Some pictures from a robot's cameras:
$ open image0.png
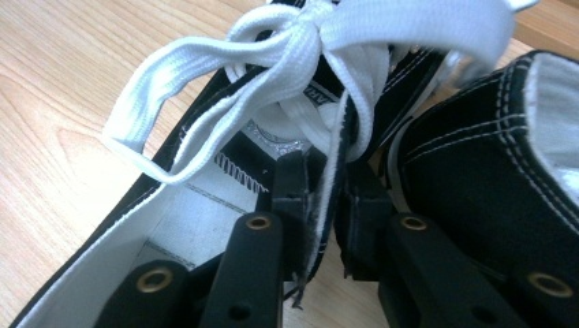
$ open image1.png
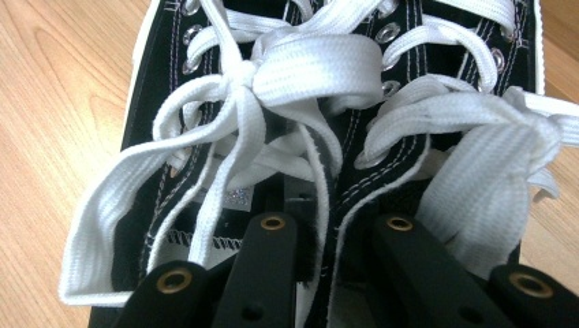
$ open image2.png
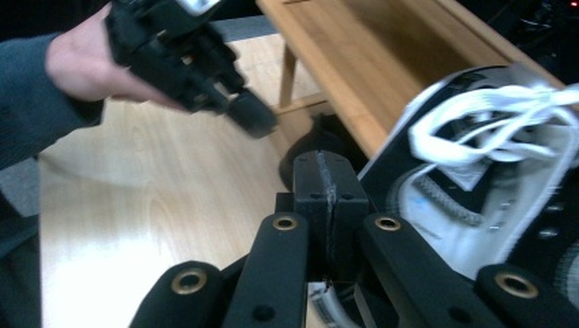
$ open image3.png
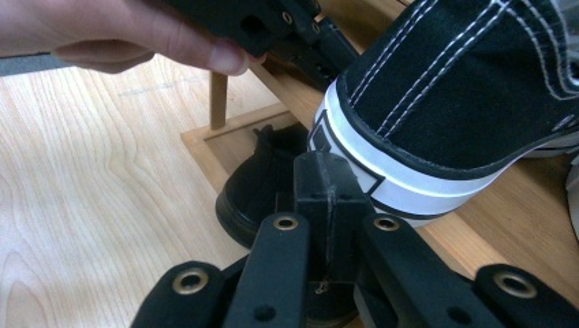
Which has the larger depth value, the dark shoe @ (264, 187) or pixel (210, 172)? pixel (210, 172)
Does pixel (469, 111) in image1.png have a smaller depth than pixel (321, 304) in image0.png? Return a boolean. true
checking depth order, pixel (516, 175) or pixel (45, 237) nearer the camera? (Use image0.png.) pixel (516, 175)
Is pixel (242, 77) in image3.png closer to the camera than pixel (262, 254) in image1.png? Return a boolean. false
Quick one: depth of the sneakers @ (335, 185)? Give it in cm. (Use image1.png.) ~9.1 cm
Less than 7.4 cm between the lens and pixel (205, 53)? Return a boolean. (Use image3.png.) false
